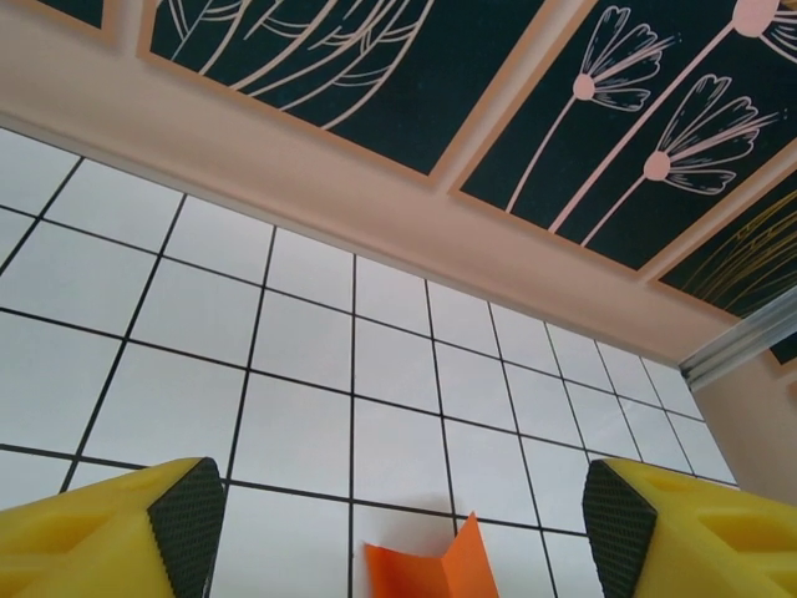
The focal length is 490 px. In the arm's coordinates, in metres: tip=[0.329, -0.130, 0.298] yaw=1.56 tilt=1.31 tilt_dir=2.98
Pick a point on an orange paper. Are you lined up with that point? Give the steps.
Orange paper: pixel (461, 573)
Going straight down, the gripper lands: below the picture
Offset right in the picture ≈ 0.206 m
Offset up in the picture ≈ 0.088 m
Picture right, in the arm's axes = (cos(yaw), sin(yaw)) = (cos(1.56), sin(1.56)) = (0.011, 1.000)
Picture up, in the arm's axes = (-sin(yaw), cos(yaw)) = (-1.000, 0.011)
Move = offset right × picture right + offset up × picture up = 0.206 × (0.011, 1.000) + 0.088 × (-1.000, 0.011) = (-0.086, 0.207) m
Target = tip + move = (0.329, -0.130) + (-0.086, 0.207) = (0.243, 0.077) m
Distance to move = √((-0.086)² + 0.207²) = 0.224 m
Lined up (within 0.02 m)? 0.224 ≥ 0.02, so no
